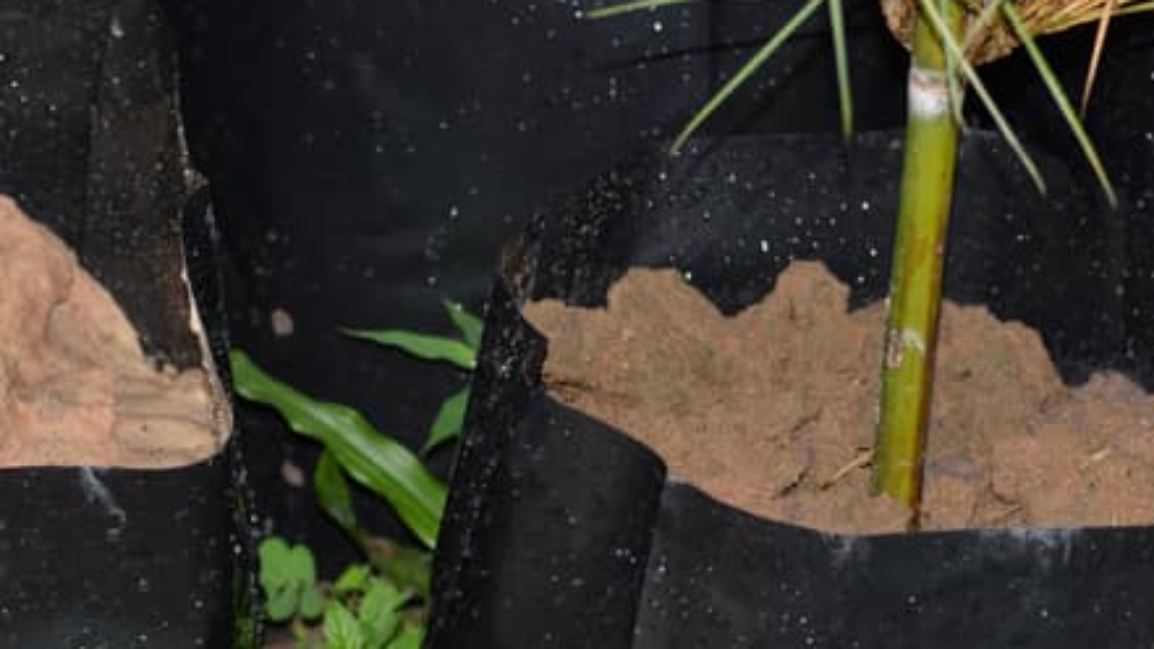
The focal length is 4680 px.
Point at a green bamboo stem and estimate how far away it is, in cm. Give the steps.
Location: (917, 268)
Edges: (906, 508), (927, 17)
Apparent size = √((927 − 906)² + (508 − 17)²) = 491 px
True size ≈ 10.3 cm
Depth = focal length × true size / apparent size = 4680 × 10.3 / 491 = 98.2 cm
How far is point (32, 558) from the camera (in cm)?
97.8
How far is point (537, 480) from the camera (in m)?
0.988
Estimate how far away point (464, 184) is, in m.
1.171
